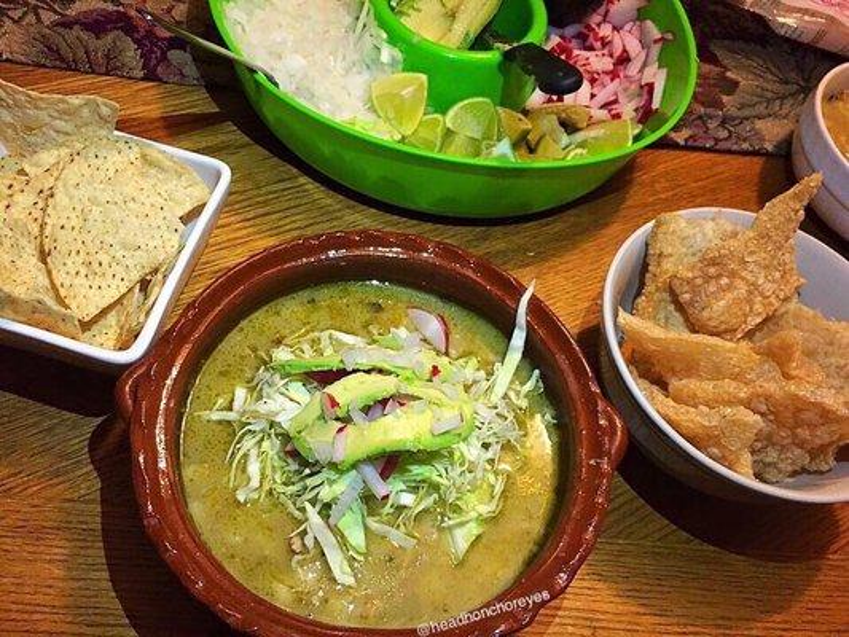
<question>For this image, determine the depth of the tortilla chip at <109, 225>. [centimetres] A rough figure will do.</question>
<answer>54 cm</answer>
<question>Quick sanity check: the avocado slice at <362, 367> more than 20 cm out from the camera? Yes or no?</question>
<answer>Yes</answer>
<question>What's the distance to the lime wedge at <400, 99> from the camera position in centimetres? A rough figure will do.</question>
<answer>62 cm</answer>
<question>Is the surface at <325, 254> set back farther from the camera than the surface at <827, 201>? Yes or no?</question>
<answer>No</answer>
<question>distance camera the surface at <521, 179>
[centimetres] A rough figure will do.</question>
<answer>58 cm</answer>
